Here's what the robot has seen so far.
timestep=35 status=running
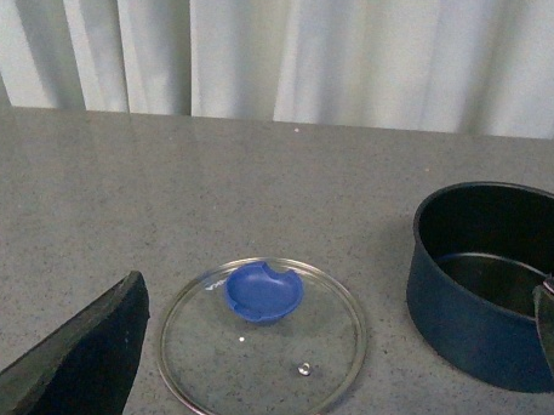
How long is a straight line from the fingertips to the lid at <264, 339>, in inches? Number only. 12.0
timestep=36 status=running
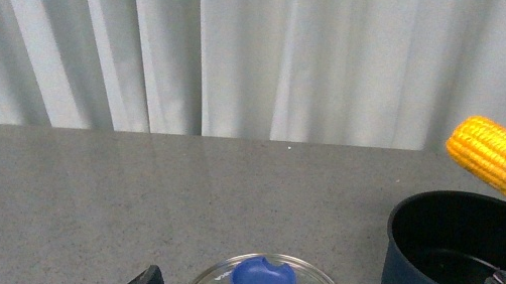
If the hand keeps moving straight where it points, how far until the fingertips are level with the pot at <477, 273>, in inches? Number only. 10.7
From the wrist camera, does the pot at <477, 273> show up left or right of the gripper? right
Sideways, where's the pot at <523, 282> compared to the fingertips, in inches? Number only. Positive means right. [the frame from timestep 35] 8.1
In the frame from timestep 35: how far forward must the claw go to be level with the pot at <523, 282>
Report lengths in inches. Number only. 10.6
